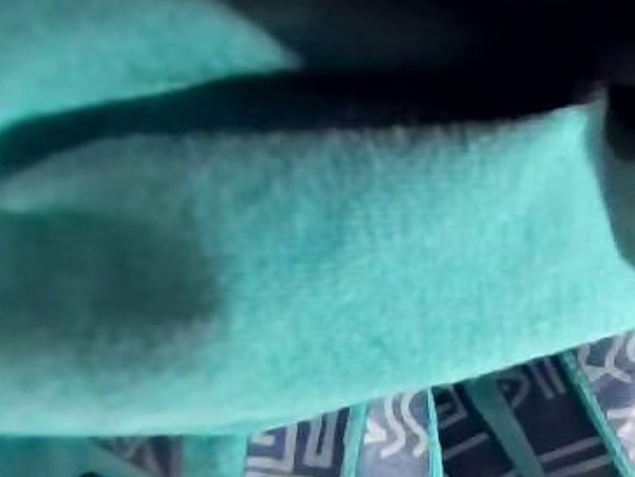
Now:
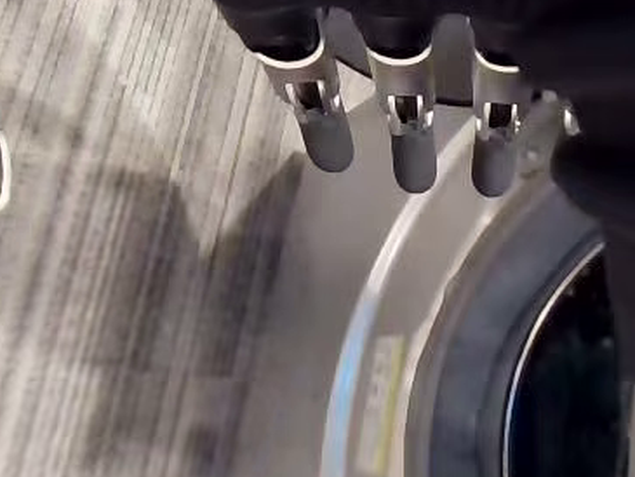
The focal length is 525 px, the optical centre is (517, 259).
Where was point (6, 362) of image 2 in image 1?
out of view
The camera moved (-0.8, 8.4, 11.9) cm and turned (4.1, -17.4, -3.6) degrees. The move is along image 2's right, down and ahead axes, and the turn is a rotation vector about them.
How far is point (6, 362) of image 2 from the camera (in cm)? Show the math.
Same point in image 1: out of view, so can't triangulate
Depth ~ 39.7 cm
